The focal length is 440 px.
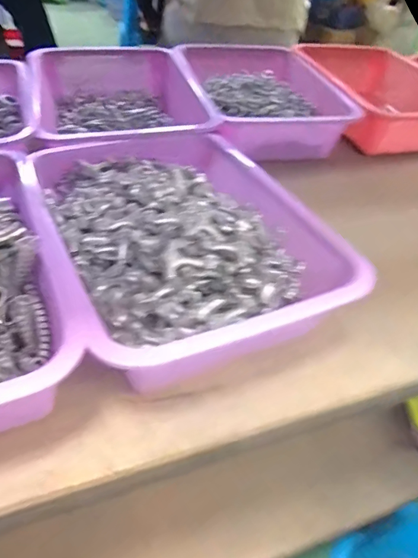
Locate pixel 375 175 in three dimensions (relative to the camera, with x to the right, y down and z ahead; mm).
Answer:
(238, -147, 624)

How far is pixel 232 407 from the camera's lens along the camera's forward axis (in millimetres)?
328

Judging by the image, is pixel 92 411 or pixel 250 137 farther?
pixel 250 137

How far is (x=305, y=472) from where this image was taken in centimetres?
61.6

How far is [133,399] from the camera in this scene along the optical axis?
32.6cm

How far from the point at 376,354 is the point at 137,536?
0.407 m

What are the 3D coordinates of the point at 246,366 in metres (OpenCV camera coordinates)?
(0.031, 0.071, 0.355)

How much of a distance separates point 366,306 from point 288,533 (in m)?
0.358

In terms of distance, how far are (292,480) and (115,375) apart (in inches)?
15.36

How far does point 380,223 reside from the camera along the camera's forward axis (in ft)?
1.790

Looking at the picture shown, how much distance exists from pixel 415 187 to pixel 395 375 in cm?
34.9

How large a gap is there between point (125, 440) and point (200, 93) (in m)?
0.512

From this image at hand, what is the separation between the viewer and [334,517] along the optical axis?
604 millimetres

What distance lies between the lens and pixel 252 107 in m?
0.614

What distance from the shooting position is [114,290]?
33.7 cm

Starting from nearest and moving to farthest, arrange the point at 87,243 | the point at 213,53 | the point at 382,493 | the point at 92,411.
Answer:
the point at 92,411
the point at 87,243
the point at 382,493
the point at 213,53

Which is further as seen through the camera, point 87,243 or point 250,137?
point 250,137

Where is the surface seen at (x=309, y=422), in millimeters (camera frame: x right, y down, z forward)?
(79, 113, 343)

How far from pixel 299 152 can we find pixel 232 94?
0.432 feet

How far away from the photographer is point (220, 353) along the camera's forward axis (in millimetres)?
360

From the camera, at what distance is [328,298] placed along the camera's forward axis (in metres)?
0.311

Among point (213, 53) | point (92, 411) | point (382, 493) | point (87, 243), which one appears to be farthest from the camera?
point (213, 53)

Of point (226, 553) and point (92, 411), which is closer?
point (92, 411)
